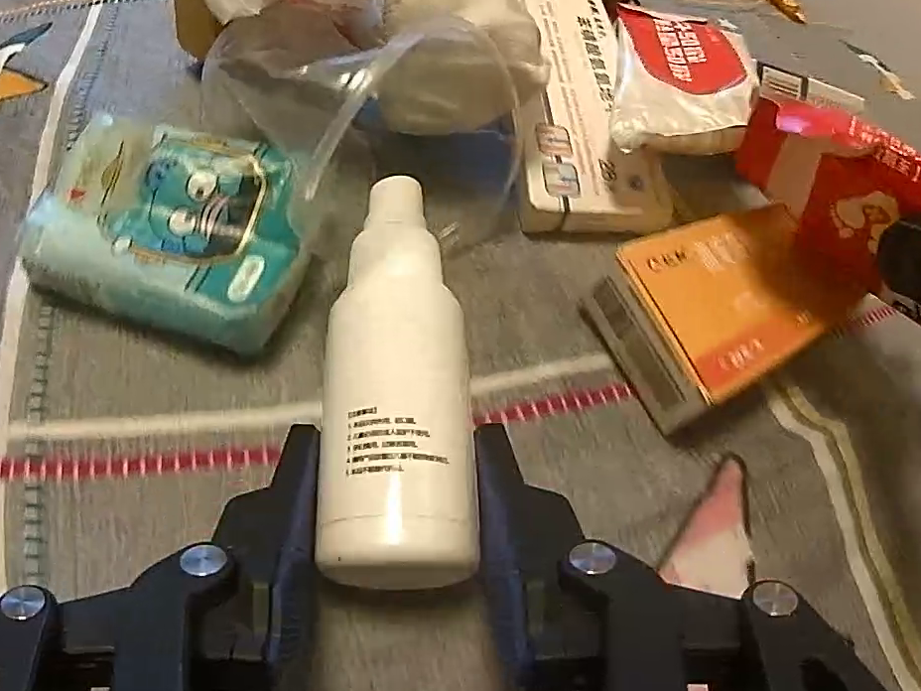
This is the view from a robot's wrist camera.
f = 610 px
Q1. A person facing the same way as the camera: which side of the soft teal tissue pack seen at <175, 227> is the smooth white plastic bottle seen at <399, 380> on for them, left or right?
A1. right

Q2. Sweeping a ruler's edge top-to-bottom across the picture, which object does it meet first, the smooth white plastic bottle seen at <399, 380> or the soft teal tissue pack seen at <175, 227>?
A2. the soft teal tissue pack

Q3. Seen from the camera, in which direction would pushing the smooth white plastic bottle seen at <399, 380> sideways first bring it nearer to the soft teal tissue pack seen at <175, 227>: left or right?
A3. left

